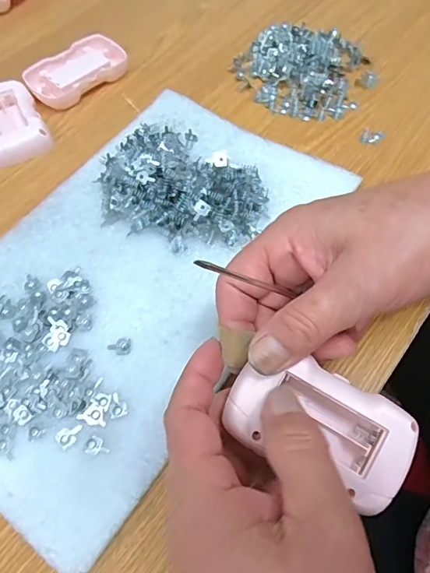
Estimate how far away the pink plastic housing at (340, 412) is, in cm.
20.5
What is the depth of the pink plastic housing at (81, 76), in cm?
40.1
